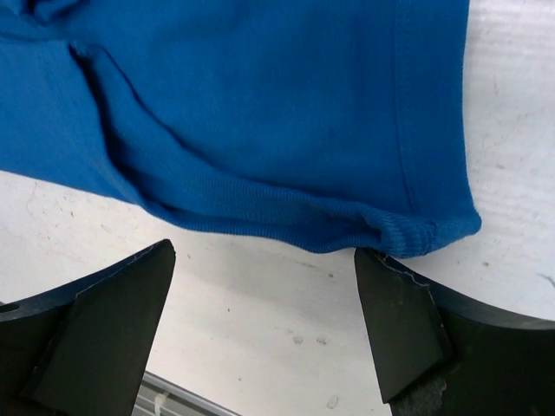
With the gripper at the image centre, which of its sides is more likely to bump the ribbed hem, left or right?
Right
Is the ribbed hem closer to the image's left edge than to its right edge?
No
